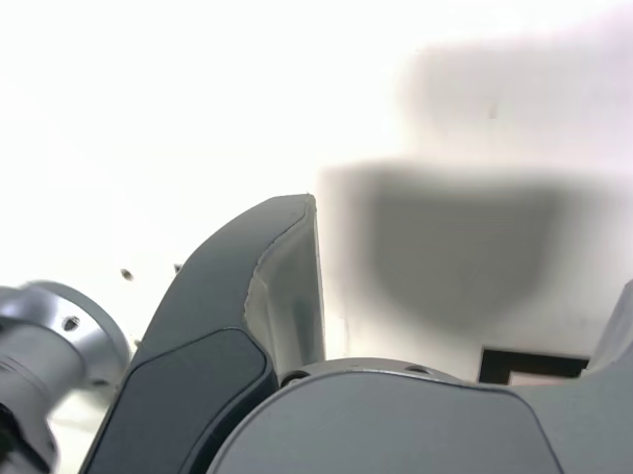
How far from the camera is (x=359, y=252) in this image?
22.6cm

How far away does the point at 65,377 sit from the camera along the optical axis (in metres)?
0.286

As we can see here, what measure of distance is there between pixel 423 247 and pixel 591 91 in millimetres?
99

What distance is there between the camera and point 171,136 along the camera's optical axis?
21.9 centimetres

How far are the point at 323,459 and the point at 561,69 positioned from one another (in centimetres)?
17.6

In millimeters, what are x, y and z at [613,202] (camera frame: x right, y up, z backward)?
(133, 15, -182)

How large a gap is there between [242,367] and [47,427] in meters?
0.285

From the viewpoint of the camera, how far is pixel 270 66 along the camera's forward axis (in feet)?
0.620

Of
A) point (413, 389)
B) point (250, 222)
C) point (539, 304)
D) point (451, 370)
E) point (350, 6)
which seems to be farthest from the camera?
point (451, 370)

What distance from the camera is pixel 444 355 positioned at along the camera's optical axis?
24.6cm

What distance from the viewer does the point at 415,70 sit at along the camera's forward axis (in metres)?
0.176

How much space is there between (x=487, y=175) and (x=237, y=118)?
0.125m

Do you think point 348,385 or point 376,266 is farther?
point 376,266

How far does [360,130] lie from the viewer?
0.636 feet

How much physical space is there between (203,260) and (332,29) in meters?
0.131

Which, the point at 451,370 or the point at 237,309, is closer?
the point at 237,309

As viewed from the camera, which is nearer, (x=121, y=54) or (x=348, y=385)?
(x=348, y=385)

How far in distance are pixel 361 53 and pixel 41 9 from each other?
16.4 centimetres

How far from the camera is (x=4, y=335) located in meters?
0.283

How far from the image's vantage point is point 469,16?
0.161m

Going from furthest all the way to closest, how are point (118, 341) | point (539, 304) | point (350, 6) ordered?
point (118, 341)
point (539, 304)
point (350, 6)

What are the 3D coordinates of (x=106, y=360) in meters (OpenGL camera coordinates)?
(-0.161, -0.095, -0.308)

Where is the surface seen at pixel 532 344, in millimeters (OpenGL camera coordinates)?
(120, -60, -227)
